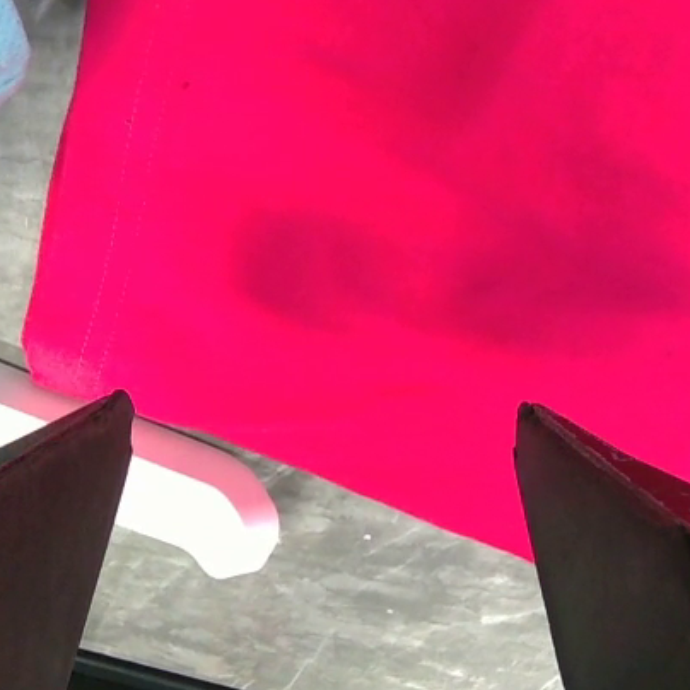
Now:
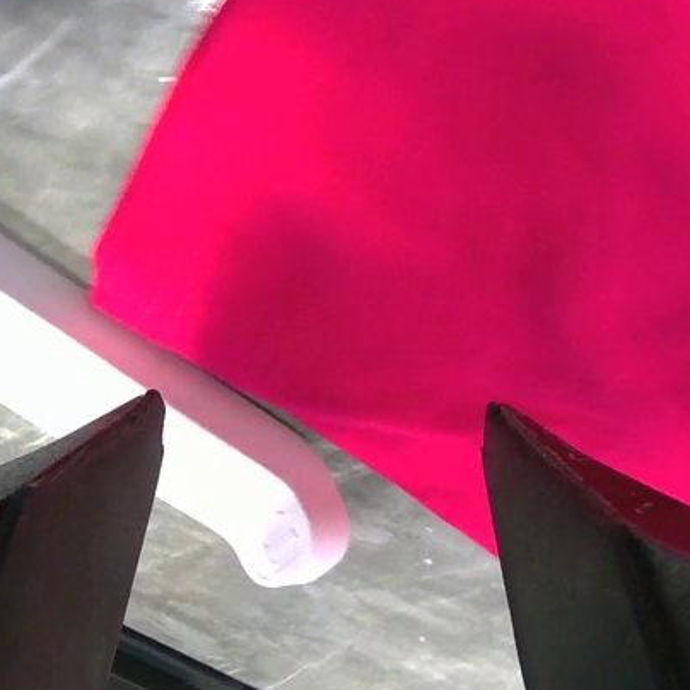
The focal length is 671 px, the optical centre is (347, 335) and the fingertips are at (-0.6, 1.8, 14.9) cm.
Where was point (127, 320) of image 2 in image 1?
[63, 388]
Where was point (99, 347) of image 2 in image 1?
[44, 413]
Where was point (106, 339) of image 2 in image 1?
[53, 408]
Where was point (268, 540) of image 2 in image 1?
[226, 544]
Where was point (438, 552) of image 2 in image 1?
[372, 526]
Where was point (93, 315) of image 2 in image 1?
[38, 392]
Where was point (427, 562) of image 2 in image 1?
[367, 538]
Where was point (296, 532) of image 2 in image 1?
[233, 527]
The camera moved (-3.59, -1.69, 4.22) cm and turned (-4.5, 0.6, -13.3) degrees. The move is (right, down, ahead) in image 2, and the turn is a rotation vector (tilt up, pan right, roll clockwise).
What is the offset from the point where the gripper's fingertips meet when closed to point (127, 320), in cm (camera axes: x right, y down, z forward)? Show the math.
Match in image 1: (63, 388)
Lens distortion: small
Corrected for the turn = (63, 388) rotated by (4.5, -0.6, 13.3) degrees = (56, 268)
Shift in x = 56 - 127 = -71 px
Pixels from centre = 56 - 347 = -291 px
Depth = (focal length * move right - pixels from centre * move ahead) / shift = (671 * (-3.59) - (-291) * 4.22) / (-71) = (-2408.89 - (-1228.02)) / (-71) = -1180.87 / (-71) = 16.6 cm
Right of the camera = (x - centre x) * depth / focal length = (127 - 347) * 16.6 / 671 = -5.4 cm
Down from the camera = (y - centre y) * depth / focal length = (320 - 335) * 16.6 / 671 = -0.4 cm
From the fingertips = (right, down, depth) - fingertips = (-5.4, -0.4, 16.6) - (-0.6, 1.8, 14.9) = (-4.8, -2.2, 1.7) cm
Between the fingers? no
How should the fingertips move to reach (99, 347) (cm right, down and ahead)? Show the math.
Match in image 1: (44, 413)
Lens distortion: small
Corrected for the turn = (44, 413) rotated by (4.5, -0.6, 13.3) degrees = (32, 288)
Shift in x = 32 - 99 = -67 px
Pixels from centre = 32 - 347 = -315 px
Depth = (focal length * move right - pixels from centre * move ahead) / shift = (671 * (-3.59) - (-315) * 4.22) / (-67) = (-2408.89 - (-1329.3)) / (-67) = -1079.59 / (-67) = 16.1 cm
Right of the camera = (x - centre x) * depth / focal length = (99 - 347) * 16.1 / 671 = -6.0 cm
Down from the camera = (y - centre y) * depth / focal length = (347 - 335) * 16.1 / 671 = 0.3 cm
From the fingertips = (right, down, depth) - fingertips = (-6.0, 0.3, 16.1) - (-0.6, 1.8, 14.9) = (-5.4, -1.5, 1.2) cm
Between the fingers? no
